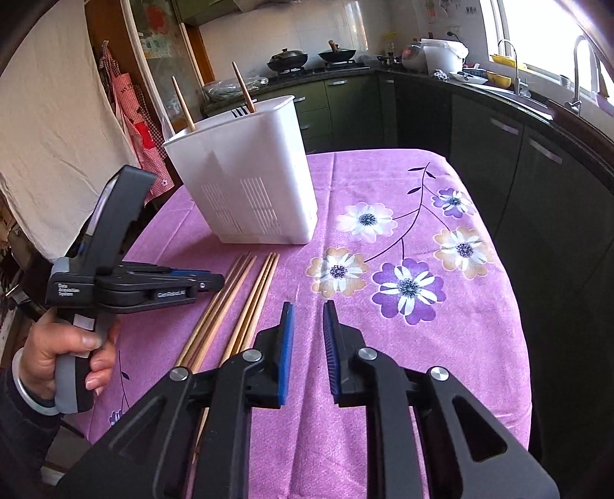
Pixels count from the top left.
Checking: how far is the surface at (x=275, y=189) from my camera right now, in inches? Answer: 8.7 in
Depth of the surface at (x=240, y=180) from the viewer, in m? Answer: 0.220 m
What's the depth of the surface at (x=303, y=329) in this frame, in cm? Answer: 20.4 cm
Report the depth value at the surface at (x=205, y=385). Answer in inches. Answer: 2.6 in
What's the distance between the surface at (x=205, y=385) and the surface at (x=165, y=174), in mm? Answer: 1350 mm
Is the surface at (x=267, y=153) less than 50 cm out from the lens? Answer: Yes
